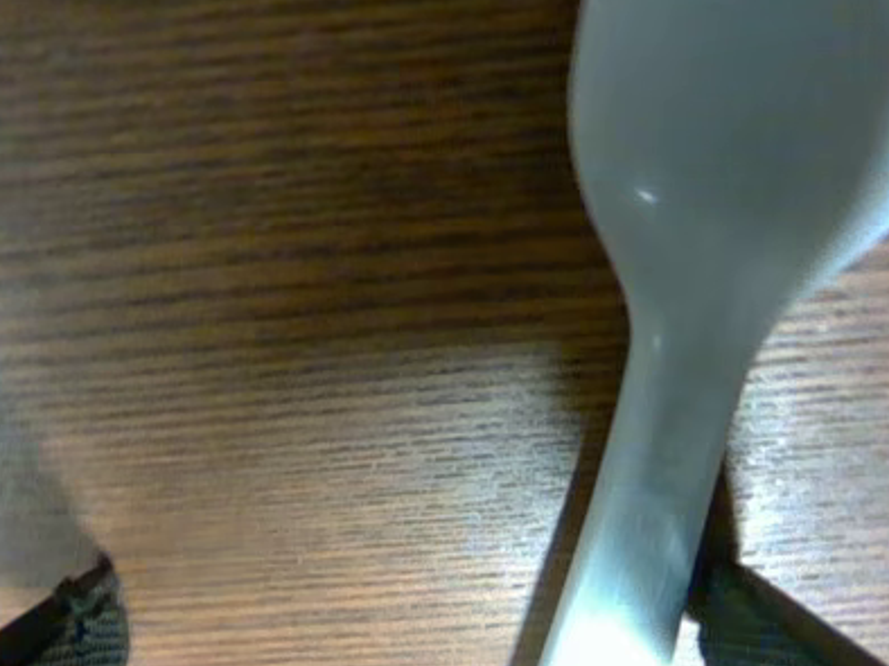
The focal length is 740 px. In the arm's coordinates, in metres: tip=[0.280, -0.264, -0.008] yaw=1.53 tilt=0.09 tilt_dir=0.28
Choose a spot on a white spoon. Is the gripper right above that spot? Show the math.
White spoon: at (797, 62)
Where the gripper would land: (391, 594)
Error right in the picture ≈ 0.031 m
Error up in the picture ≈ 0.068 m
Picture right, in the arm's axes = (cos(yaw), sin(yaw)) = (cos(1.53), sin(1.53)) = (0.041, 0.999)
Picture up, in the arm's axes = (-sin(yaw), cos(yaw)) = (-0.999, 0.041)
Move = error right * picture right + error up * picture up = 0.031 * (0.041, 0.999) + 0.068 * (-0.999, 0.041) = (-0.067, 0.034) m
Target = tip + move = (0.280, -0.264) + (-0.067, 0.034) = (0.213, -0.230) m
Length of the move = sqrt((-0.067)^2 + 0.034^2) = 0.075 m
Lined up (within 0.02 m)? 0.075 >= 0.02, so no
